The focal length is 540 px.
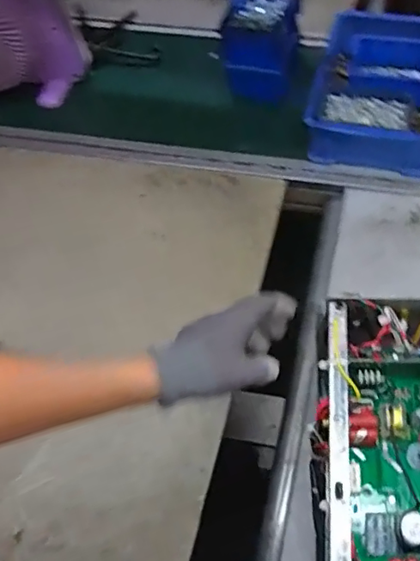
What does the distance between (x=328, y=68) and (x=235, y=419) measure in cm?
60.8

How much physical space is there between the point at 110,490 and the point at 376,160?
62.0cm

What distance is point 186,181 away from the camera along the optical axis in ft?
2.905

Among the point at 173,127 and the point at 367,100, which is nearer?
the point at 367,100

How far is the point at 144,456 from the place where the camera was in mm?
662

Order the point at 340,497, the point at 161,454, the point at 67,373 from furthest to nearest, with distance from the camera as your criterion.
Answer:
the point at 161,454 → the point at 67,373 → the point at 340,497

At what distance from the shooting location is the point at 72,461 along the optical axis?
0.669 m

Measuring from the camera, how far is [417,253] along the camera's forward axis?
2.496 feet

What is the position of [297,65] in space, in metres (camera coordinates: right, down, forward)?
(0.184, -0.432, 1.096)

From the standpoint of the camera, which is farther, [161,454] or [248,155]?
[248,155]

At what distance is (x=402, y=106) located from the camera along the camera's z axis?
0.861m

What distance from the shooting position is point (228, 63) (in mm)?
932

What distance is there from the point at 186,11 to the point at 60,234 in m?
0.576

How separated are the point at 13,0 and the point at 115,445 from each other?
67.7 centimetres

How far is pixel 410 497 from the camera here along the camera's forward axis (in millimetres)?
400

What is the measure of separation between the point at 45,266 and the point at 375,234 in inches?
20.24

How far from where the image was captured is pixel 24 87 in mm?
1048

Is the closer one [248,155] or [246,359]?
[246,359]

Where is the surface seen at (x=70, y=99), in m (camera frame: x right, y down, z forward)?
(-0.243, -0.325, 1.049)

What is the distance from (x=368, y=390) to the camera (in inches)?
17.77

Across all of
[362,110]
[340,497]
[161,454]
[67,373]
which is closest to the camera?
[340,497]

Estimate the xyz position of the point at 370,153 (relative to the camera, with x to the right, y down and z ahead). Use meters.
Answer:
(0.264, -0.205, 0.854)

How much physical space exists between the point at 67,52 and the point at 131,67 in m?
0.121
